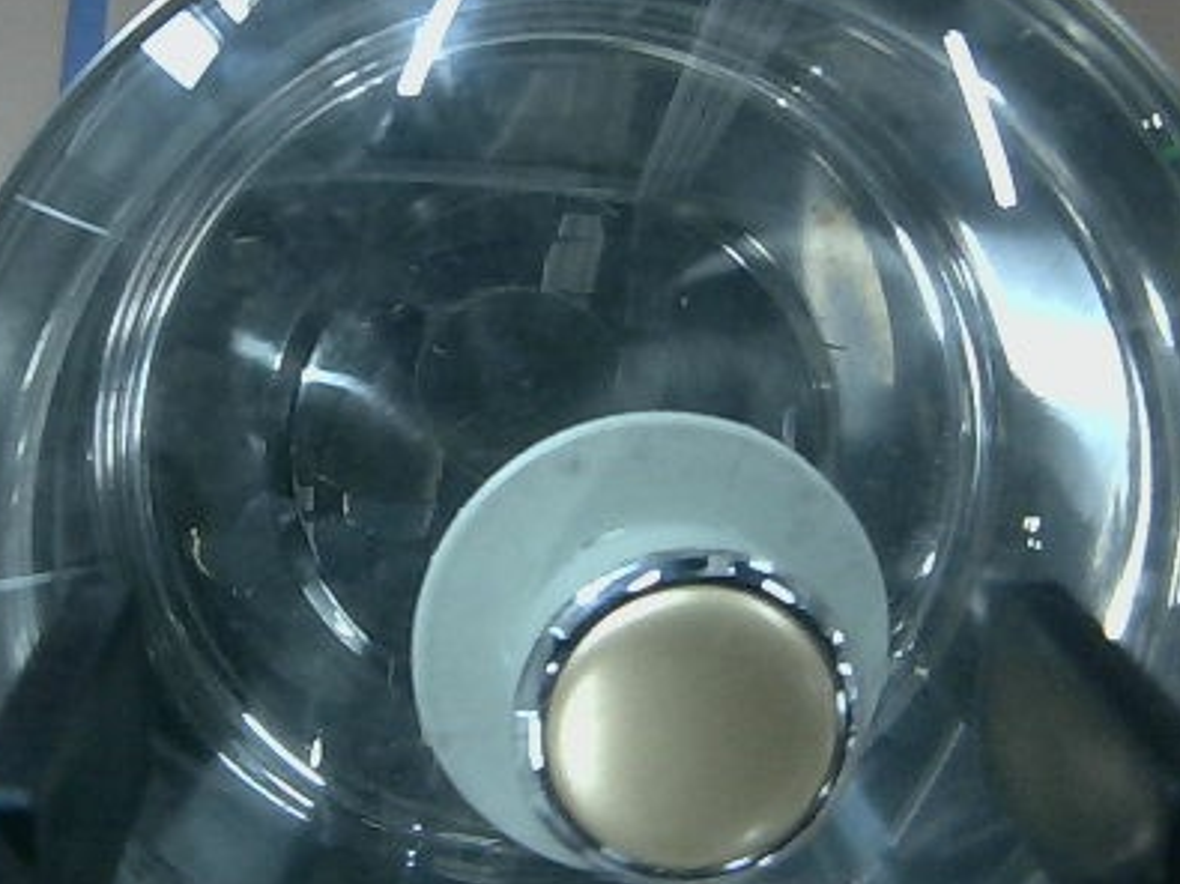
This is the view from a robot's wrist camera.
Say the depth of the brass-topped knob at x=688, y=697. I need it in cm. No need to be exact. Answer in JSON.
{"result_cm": 17}
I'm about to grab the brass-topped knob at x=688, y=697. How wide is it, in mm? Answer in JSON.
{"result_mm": 38}
